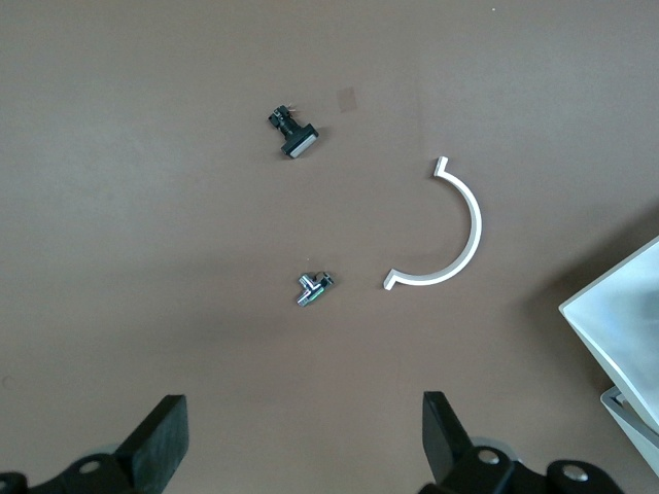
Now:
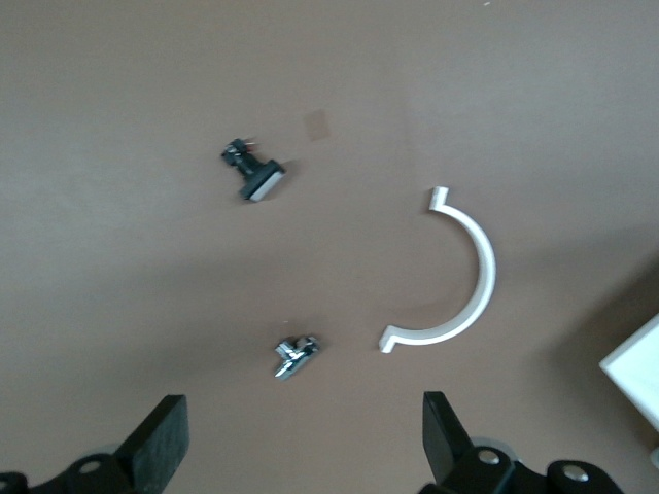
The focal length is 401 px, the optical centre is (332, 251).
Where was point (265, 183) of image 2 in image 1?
[302, 143]
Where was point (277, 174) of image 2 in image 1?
[312, 136]
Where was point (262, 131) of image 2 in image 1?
[302, 101]
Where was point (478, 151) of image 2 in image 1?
[476, 130]
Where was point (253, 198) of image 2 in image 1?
[292, 154]
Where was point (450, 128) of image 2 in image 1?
[455, 109]
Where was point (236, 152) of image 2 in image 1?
[280, 116]
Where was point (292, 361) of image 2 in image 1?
[311, 291]
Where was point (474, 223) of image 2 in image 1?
[468, 190]
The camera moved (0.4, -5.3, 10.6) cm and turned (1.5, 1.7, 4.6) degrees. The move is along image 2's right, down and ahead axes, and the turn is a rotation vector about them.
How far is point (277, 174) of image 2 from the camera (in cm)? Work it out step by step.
Match in image 1: (312, 136)
Lens distortion: small
Without the rotation = (312, 136) rotated by (-1.5, -1.7, -4.6) degrees = (292, 149)
Disparity in y = 149 − 174 = -25 px
Pixels from centre = 149 − 251 = -102 px
Depth = (focal length × move down − pixels from centre × move ahead) ÷ disparity = (401 × (-5.3) − (-102) × 10.6) ÷ (-25) = (-2125.3 − (-1081.2)) ÷ (-25) = -1044.1 ÷ (-25) = 41.8 cm
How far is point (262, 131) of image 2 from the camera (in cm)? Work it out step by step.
Match in image 1: (302, 101)
Lens distortion: small
Without the rotation = (302, 101) rotated by (-1.5, -1.7, -4.6) degrees = (279, 116)
Disparity in x = 279 − 262 = 17 px
Pixels from centre = 279 − 332 = -53 px
Depth = (focal length × move right − pixels from centre × move ahead) ÷ disparity = (401 × 0.4 − (-53) × 10.6) ÷ 17 = (160.4 − (-561.8)) ÷ 17 = 722.2 ÷ 17 = 42.5 cm
